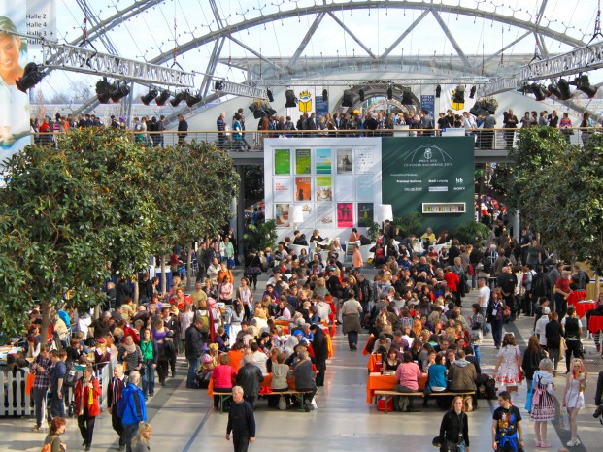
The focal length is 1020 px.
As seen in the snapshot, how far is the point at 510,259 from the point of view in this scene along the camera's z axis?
28.8 metres

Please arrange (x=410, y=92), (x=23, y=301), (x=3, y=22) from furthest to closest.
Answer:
(x=410, y=92)
(x=3, y=22)
(x=23, y=301)

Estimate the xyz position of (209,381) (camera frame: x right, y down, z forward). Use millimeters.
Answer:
(-1549, 2618, 17087)

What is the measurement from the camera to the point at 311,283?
73.0 feet

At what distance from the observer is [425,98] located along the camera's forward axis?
1780 inches

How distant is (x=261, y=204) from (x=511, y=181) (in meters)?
18.4

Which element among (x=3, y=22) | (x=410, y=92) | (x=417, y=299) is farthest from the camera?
(x=410, y=92)

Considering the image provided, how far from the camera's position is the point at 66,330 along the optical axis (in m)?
19.0

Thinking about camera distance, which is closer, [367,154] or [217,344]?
[217,344]

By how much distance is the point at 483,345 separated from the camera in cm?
2042

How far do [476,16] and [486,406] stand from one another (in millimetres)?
36505

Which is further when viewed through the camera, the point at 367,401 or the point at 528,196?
the point at 528,196

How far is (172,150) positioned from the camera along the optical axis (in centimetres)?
2812

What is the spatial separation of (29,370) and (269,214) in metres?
19.2

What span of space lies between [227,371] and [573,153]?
27.8 feet

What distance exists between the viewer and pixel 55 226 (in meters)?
15.2

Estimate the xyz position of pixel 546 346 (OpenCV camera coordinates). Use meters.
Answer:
(4.20, 2.07, 17.36)

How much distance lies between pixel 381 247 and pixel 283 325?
11401mm

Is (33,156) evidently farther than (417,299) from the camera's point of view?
No

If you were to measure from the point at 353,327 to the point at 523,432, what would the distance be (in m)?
6.13

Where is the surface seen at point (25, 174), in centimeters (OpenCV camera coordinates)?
(-414, -78, 1532)

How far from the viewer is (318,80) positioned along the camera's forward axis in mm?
43369

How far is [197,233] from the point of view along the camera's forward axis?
27028mm
